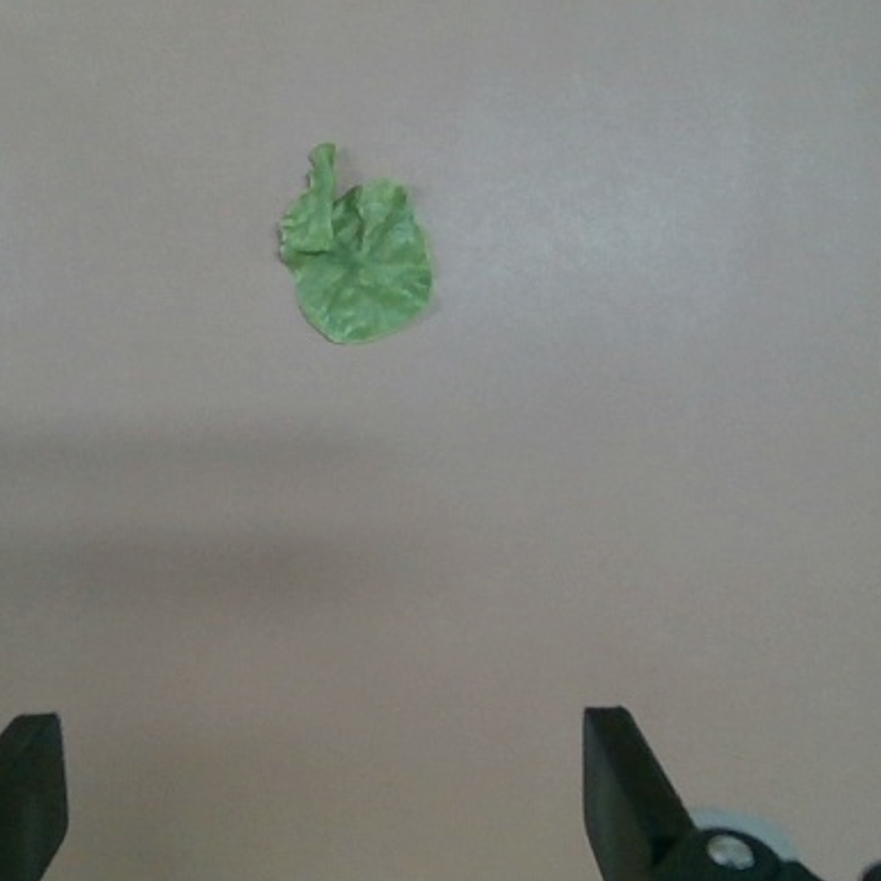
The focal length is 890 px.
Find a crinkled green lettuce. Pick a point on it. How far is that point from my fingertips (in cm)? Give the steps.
Where the fingertips would meet: pixel (326, 722), depth ≈ 16.4 cm
Crinkled green lettuce: pixel (359, 268), depth ≈ 62.5 cm
Ahead = object depth - fingertip depth = 62.5 - 16.4 = 46.1 cm
Right of the fingertips ≈ -0.7 cm
Down from the fingertips ≈ -15.3 cm
Straight-line distance = √(ahead² + right² + down²) = √(46.1² + (-0.7)² + (-15.3)²) = 48.6 cm
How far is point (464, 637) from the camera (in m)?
0.651
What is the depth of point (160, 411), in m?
0.643
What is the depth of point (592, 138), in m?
0.613
